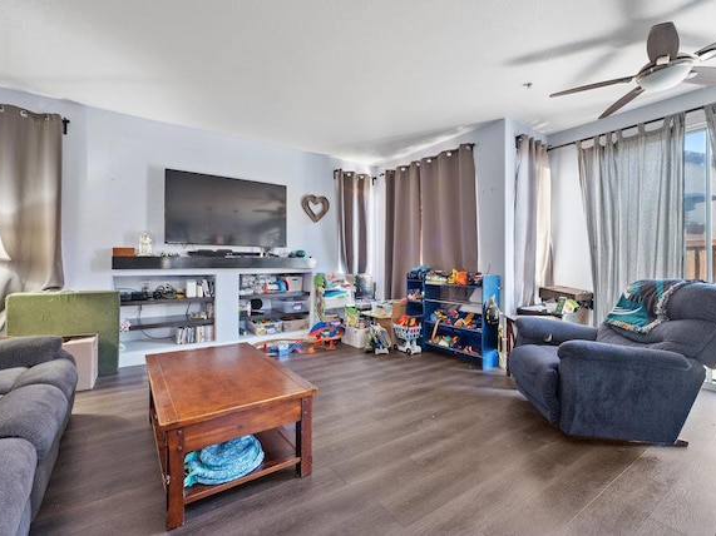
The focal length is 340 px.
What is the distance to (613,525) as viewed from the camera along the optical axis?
141 cm

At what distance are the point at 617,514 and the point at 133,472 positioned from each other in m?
2.20

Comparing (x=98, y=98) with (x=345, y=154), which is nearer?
(x=98, y=98)

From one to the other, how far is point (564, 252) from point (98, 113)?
5218 mm

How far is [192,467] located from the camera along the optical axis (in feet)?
4.77

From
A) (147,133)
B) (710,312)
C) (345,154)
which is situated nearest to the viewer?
(710,312)

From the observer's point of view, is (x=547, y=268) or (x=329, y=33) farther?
(x=547, y=268)

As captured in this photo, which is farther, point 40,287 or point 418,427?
point 40,287

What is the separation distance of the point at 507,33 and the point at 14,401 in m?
3.32

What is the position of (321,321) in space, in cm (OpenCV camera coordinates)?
(-48, 69, 436)

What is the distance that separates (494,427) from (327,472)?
3.73 ft

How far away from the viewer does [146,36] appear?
85.6 inches

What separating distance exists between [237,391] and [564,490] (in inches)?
62.7

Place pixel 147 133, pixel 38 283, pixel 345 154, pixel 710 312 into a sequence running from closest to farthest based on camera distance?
pixel 710 312
pixel 38 283
pixel 147 133
pixel 345 154

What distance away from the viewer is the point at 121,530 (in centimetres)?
126

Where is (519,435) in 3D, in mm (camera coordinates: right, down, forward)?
(974, 1016, 2093)

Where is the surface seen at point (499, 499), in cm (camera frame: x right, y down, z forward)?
(62, 103, 153)

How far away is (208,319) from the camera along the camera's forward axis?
3.72 meters

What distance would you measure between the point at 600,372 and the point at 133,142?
4.45 metres

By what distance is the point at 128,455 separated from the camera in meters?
1.76

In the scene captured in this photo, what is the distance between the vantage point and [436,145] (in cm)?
434

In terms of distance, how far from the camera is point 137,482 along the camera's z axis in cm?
154

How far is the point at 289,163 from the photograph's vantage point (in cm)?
448
